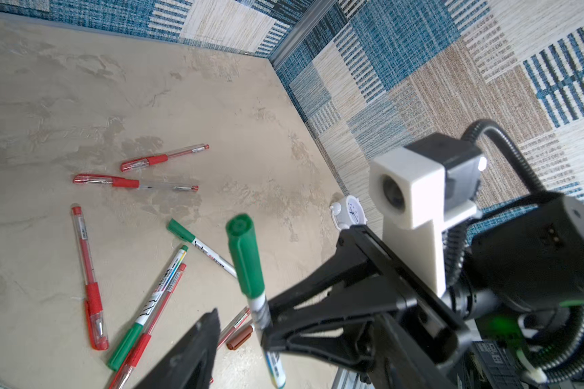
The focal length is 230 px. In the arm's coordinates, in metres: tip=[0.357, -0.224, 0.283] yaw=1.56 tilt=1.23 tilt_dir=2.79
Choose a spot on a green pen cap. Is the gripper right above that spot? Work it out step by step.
Green pen cap: at (120, 353)
Spot straight below the gripper: (138, 354)
Error right in the picture ≈ -0.017 m
Error up in the picture ≈ 0.001 m
Picture right, in the arm's axes = (cos(yaw), sin(yaw)) = (cos(1.56), sin(1.56)) = (0.011, 1.000)
Picture up, in the arm's axes = (-sin(yaw), cos(yaw)) = (-1.000, 0.011)
Move = error right × picture right + error up × picture up = -0.017 × (0.011, 1.000) + 0.001 × (-1.000, 0.011) = (-0.001, -0.017) m
Target = tip + move = (0.357, -0.224) + (-0.001, -0.017) = (0.356, -0.241) m
Length of the move = √((-0.001)² + (-0.017)²) = 0.017 m
Lined up (within 0.02 m)? 0.017 < 0.02, so yes
